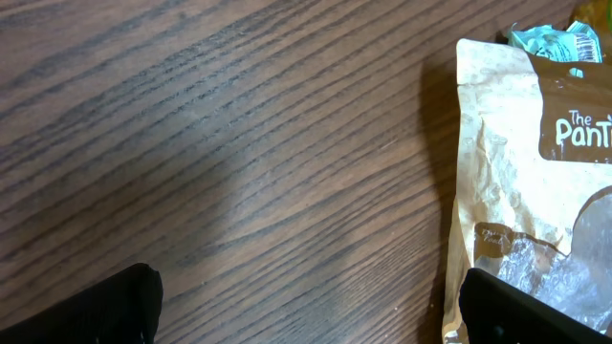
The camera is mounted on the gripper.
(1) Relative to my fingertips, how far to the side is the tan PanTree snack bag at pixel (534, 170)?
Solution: Right: 11.9 cm
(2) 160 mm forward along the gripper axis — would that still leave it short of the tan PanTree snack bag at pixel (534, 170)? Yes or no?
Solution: No
